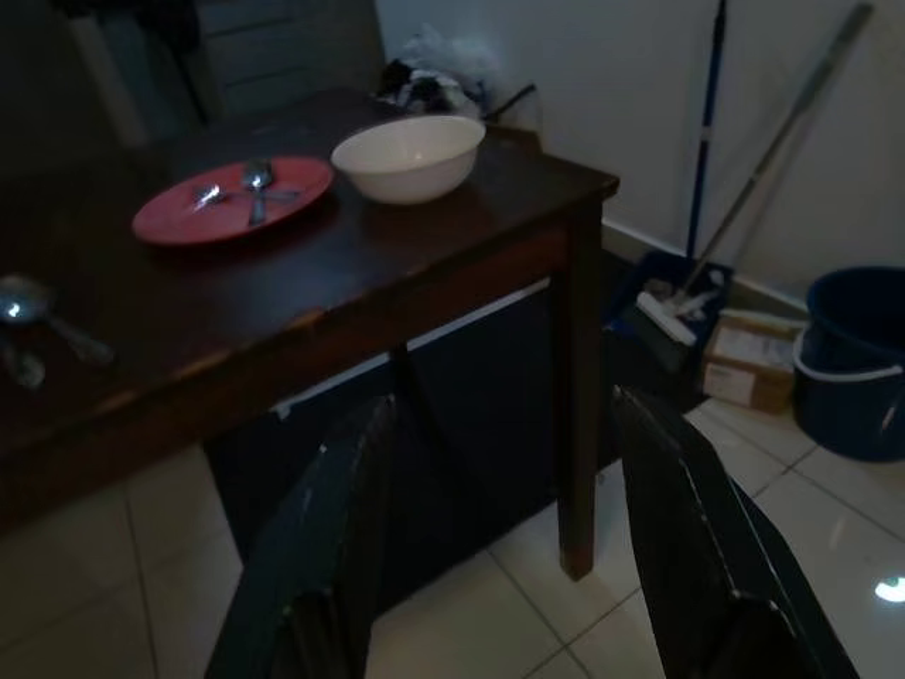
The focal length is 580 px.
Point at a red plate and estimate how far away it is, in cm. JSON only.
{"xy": [167, 219], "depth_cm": 58.5}
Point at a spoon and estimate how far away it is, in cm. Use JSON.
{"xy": [26, 300], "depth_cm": 47.9}
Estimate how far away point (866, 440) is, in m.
1.043
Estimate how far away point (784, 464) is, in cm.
108.4
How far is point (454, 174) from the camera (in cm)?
54.6
